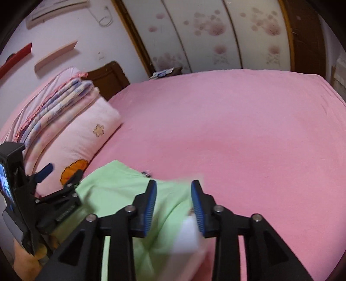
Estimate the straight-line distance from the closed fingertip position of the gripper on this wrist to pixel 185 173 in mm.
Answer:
248

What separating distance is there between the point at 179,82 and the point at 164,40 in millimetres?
1034

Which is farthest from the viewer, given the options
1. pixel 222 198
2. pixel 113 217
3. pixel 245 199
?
pixel 222 198

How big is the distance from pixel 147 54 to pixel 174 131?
1.779m

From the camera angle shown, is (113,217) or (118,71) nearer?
(113,217)

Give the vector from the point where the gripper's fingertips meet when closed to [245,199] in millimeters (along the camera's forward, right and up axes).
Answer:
(129, 166, -81)

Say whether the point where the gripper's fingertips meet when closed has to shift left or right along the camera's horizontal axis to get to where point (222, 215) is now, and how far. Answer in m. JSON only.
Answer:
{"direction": "right", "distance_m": 0.029}

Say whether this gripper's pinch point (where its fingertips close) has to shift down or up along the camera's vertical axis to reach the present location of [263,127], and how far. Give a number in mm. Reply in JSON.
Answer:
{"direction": "up", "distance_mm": 113}

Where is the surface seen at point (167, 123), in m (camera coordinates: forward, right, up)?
(0.585, -0.025, 0.117)

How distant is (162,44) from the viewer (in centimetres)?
139.9

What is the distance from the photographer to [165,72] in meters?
1.441

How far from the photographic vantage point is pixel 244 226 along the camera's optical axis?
61mm

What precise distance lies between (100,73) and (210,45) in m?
1.300

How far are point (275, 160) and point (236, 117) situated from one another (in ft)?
0.779

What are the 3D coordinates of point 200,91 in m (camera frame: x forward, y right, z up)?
(0.716, 0.162, 0.343)

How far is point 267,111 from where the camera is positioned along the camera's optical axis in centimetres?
41.4

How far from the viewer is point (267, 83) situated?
1.826ft

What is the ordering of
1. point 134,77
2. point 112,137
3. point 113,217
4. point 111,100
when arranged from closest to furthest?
point 113,217 < point 112,137 < point 111,100 < point 134,77

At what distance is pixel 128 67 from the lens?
4.868ft

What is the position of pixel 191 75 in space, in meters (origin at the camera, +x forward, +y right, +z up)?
(0.980, 0.156, 0.621)

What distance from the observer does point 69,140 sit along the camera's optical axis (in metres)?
0.457

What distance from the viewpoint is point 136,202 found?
0.088m

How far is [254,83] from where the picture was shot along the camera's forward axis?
0.595 metres

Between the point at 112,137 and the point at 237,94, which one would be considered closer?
the point at 237,94

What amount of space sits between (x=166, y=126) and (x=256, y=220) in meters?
0.539

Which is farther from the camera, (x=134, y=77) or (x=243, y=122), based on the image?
(x=134, y=77)

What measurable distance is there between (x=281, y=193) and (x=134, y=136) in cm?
59.8
